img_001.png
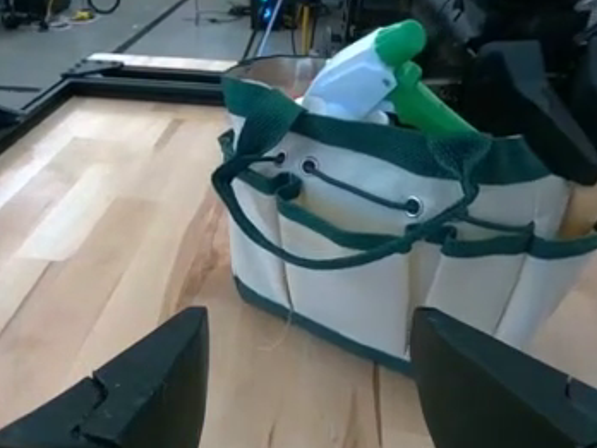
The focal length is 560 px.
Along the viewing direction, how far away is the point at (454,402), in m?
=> Approximately 0.089 meters.
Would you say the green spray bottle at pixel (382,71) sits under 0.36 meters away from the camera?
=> Yes.
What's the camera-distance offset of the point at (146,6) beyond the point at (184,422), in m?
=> Approximately 4.520 meters.
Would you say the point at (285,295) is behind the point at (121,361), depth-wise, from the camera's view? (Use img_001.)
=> Yes.
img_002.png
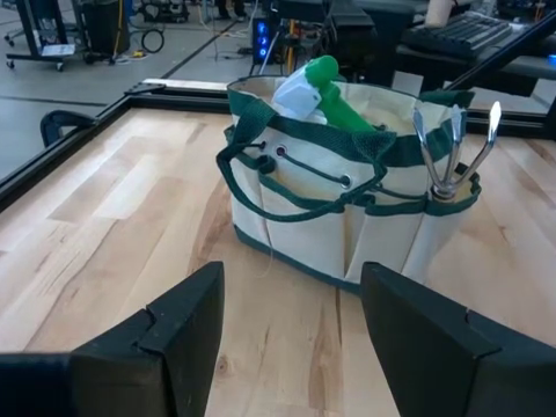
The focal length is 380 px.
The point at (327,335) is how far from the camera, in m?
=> Approximately 0.292 meters.
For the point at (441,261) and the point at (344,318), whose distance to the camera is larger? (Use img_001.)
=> The point at (344,318).
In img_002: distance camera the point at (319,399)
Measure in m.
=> Approximately 0.249 meters.
